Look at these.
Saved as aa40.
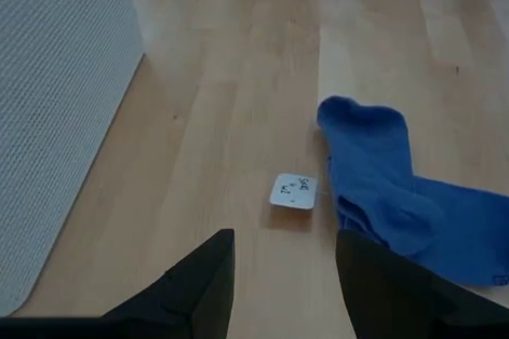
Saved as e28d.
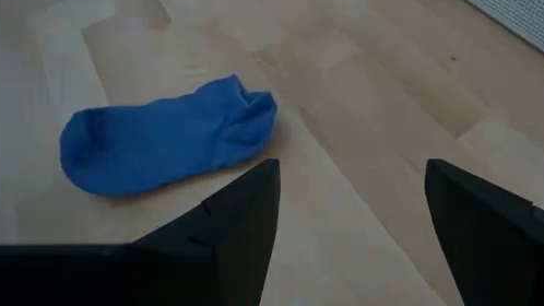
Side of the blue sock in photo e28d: left.
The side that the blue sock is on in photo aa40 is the right.
